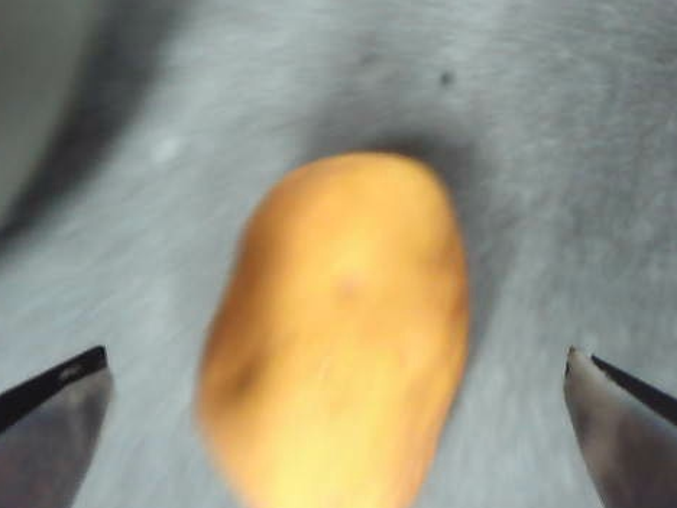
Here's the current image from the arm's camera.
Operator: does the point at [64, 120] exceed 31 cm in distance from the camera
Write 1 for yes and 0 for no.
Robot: 0
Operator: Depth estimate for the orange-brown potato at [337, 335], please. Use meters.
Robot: 0.134
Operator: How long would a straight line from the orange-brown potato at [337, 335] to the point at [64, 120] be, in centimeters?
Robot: 12.5
